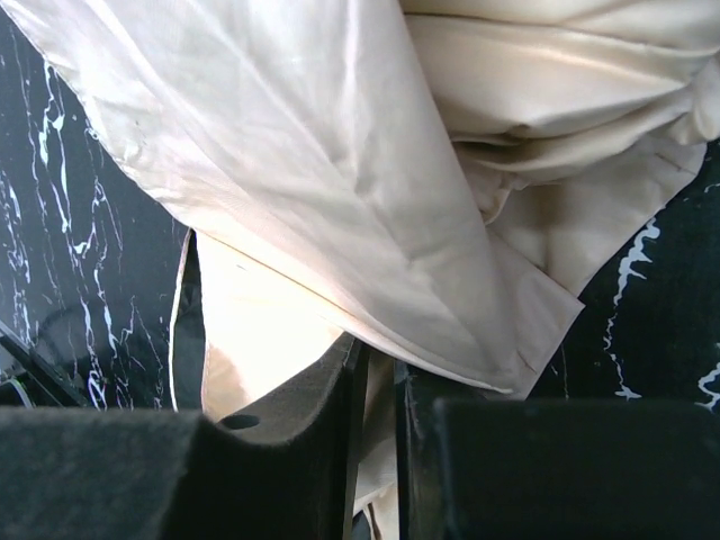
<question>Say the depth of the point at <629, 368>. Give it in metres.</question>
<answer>The depth is 0.11 metres.</answer>
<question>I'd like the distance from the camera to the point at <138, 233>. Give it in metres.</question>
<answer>Depth: 0.26 metres.</answer>
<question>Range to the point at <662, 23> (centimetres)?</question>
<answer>It's 7 centimetres away.</answer>
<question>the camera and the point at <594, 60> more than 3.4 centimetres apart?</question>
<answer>yes</answer>
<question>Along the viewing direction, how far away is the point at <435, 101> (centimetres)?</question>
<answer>Estimated at 9 centimetres.</answer>
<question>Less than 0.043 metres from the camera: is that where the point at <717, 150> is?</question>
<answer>no</answer>
